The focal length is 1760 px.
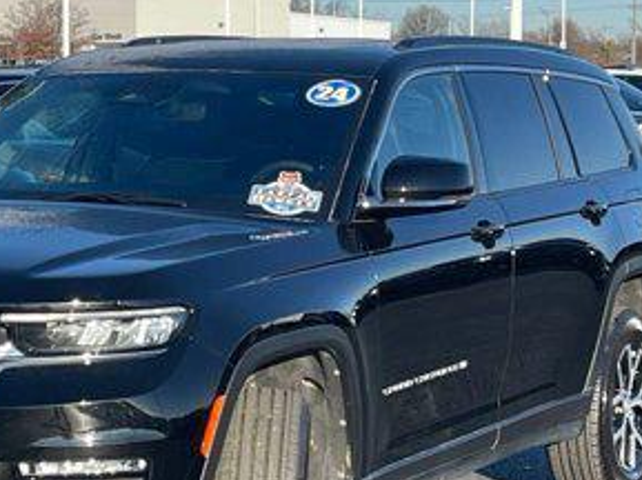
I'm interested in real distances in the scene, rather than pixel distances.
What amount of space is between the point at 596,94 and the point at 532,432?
1.77 meters

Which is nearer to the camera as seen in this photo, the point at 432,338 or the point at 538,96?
the point at 432,338

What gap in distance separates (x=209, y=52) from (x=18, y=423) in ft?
7.23

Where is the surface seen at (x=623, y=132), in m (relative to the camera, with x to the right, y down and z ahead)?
(1.28, -0.46, 7.58)

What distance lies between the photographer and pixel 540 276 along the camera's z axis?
248 inches

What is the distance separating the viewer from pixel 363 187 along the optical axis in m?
5.41

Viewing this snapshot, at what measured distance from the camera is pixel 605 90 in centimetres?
757

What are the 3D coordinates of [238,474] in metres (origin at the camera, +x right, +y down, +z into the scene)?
(-0.21, 0.61, 4.57)

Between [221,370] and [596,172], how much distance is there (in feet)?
9.80

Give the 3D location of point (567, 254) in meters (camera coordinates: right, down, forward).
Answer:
(0.90, 0.05, 6.53)

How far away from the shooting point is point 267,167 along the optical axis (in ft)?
18.0

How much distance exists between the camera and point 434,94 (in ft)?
19.9

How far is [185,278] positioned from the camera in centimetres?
453

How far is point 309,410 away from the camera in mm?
4779

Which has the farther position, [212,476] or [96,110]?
[96,110]

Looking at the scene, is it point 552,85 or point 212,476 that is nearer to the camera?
point 212,476

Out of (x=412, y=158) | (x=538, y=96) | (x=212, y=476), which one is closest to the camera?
(x=212, y=476)

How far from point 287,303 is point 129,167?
3.58ft

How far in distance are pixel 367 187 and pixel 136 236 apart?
89 centimetres

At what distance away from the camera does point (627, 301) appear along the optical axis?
739cm

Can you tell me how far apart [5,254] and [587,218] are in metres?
2.85

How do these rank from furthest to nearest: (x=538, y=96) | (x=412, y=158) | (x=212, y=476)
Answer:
(x=538, y=96)
(x=412, y=158)
(x=212, y=476)

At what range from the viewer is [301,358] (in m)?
4.91
